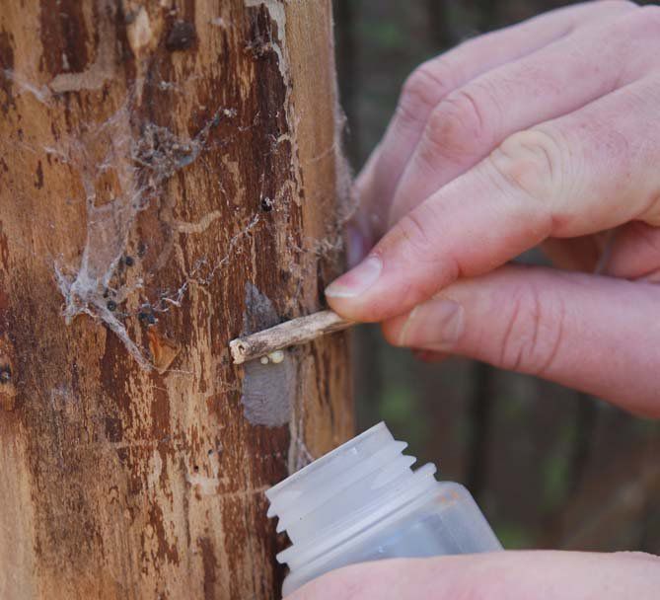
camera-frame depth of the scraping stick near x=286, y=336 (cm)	24.1
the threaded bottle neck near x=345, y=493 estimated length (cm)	3.2
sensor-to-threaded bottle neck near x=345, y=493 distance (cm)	23.3
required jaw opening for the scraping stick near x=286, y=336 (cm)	0.5
